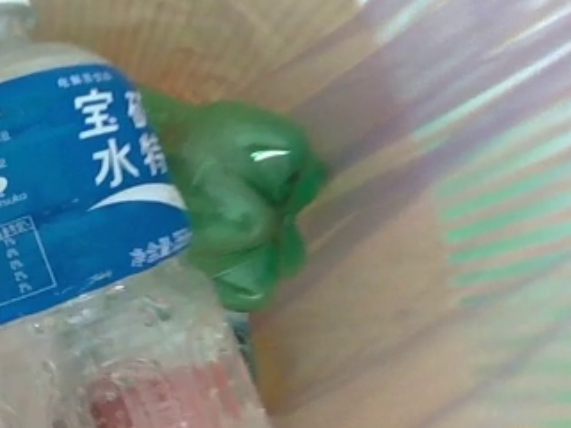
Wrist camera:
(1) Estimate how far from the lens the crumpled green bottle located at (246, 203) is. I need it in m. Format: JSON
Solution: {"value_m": 0.198}
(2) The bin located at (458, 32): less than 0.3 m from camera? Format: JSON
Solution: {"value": true}
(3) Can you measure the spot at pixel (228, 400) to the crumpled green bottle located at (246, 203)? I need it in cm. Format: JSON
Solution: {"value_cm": 6.0}
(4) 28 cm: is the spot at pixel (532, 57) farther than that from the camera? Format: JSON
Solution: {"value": false}
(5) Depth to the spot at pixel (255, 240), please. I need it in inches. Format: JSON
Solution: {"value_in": 7.9}
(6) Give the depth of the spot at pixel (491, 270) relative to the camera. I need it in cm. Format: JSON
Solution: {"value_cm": 17.5}
